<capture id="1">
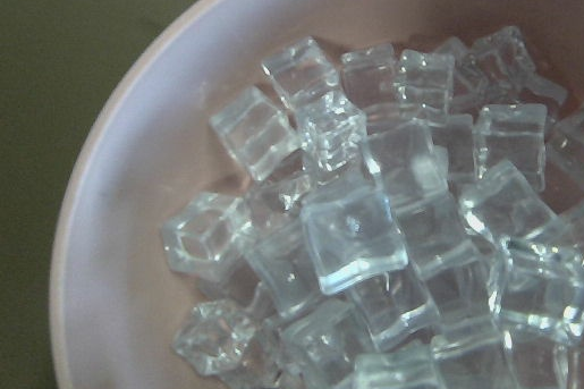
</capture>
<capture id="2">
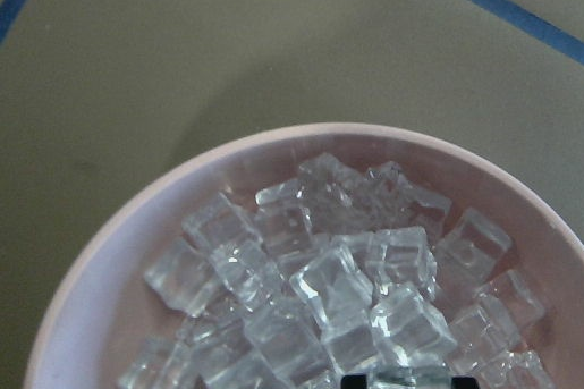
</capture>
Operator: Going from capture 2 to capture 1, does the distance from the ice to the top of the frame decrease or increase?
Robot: Decrease
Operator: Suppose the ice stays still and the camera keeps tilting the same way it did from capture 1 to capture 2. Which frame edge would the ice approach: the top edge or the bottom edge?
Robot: The bottom edge
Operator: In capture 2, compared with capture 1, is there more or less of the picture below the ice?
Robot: Less
